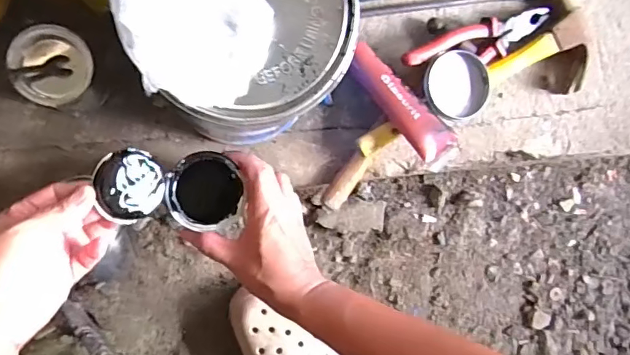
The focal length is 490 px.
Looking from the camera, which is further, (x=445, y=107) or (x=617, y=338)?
(x=617, y=338)

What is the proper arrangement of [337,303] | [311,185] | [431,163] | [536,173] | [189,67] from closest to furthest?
[189,67]
[337,303]
[431,163]
[311,185]
[536,173]

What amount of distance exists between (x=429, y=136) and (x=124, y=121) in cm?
33.2

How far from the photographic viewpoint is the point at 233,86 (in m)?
0.34

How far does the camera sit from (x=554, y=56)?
59.4 centimetres

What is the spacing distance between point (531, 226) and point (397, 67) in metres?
0.30

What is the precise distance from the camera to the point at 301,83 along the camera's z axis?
0.35 metres

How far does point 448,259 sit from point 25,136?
53.4cm

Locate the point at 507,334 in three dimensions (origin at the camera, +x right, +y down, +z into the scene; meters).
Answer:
(0.270, 0.220, 0.680)

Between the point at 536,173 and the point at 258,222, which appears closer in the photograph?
the point at 258,222

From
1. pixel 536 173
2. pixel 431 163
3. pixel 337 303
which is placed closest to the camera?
pixel 337 303

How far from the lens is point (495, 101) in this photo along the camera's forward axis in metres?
0.59

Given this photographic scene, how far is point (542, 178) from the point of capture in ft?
2.20

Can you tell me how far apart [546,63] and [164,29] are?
46.7 centimetres

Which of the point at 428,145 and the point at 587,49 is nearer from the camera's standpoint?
the point at 428,145

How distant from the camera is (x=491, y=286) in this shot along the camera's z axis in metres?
0.67

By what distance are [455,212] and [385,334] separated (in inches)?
11.75

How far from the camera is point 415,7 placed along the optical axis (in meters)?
0.58

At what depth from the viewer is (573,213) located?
0.69 m

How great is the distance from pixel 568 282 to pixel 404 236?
0.27m

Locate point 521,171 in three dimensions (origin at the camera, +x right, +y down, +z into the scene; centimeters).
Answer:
(27.9, -0.9, 65.8)

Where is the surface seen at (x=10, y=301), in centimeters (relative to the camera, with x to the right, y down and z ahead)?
(-21.8, 8.9, 34.8)

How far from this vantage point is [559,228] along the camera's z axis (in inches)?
26.99
